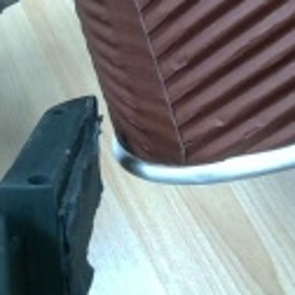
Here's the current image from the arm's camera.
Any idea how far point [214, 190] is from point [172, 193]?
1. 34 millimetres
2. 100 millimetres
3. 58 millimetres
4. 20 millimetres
4

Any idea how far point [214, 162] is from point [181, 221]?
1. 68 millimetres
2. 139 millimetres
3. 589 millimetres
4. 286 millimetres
2

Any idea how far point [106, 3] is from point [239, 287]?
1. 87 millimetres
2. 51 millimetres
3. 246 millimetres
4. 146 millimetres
4

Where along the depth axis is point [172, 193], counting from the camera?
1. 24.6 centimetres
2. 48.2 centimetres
1

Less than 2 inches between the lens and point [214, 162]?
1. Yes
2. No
2

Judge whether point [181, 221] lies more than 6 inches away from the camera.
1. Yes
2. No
1

